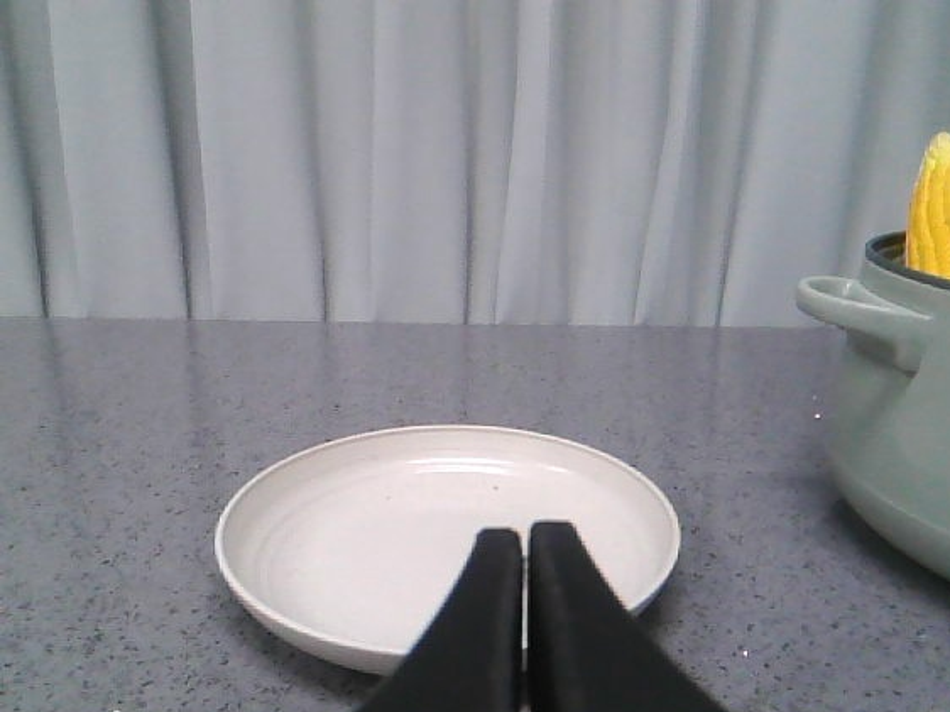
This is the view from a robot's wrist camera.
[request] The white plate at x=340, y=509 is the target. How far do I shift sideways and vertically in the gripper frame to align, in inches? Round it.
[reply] left by 3 / down by 5
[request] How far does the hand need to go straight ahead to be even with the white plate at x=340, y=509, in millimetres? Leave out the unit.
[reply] 251
